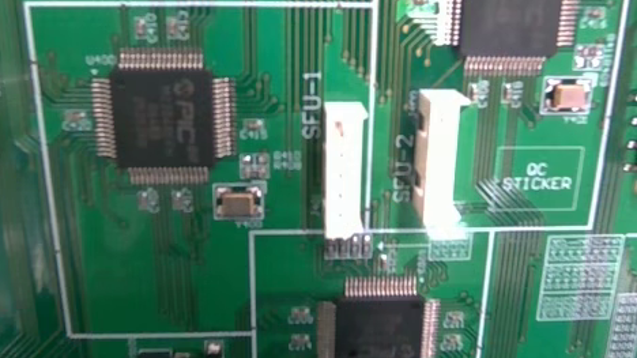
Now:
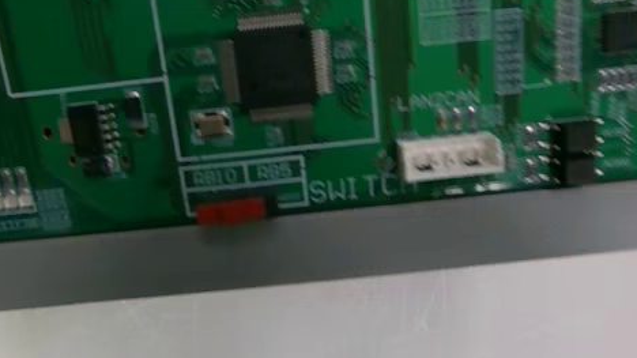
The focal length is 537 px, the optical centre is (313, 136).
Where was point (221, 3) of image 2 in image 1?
[328, 265]
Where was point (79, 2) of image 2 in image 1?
[165, 250]
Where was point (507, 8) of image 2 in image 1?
[631, 292]
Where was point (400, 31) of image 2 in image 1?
[518, 306]
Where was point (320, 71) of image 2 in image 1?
[426, 339]
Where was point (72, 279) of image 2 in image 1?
out of view
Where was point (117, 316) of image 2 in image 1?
out of view
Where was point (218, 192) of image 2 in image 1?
out of view
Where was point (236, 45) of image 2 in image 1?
[339, 310]
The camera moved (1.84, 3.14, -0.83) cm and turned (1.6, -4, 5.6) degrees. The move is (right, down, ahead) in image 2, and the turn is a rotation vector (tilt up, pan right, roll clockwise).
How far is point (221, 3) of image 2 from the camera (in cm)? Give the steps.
Same point in image 1: (328, 265)
Lens distortion: small
Without the rotation = (328, 265) rotated by (-1.6, 4, -5.6) degrees = (379, 278)
Shift in y = 278 - 3 = 275 px
Pixels from centre = 278 - 136 = 142 px
Depth = (focal length * move down - pixels from centre * move ahead) / shift = (537 * 3.14 - 142 * (-0.83)) / 275 = (1686.18 - (-117.86)) / 275 = 1804.04 / 275 = 6.6 cm
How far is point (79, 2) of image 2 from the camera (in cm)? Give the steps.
Same point in image 1: (165, 250)
Lens distortion: small
Without the rotation = (165, 250) rotated by (-1.6, 4, -5.6) degrees = (216, 276)
Shift in y = 276 - 2 = 274 px
Pixels from centre = 276 - 136 = 140 px
Depth = (focal length * move down - pixels from centre * move ahead) / shift = (537 * 3.14 - 140 * (-0.83)) / 274 = (1686.18 - (-116.2)) / 274 = 1802.38 / 274 = 6.6 cm
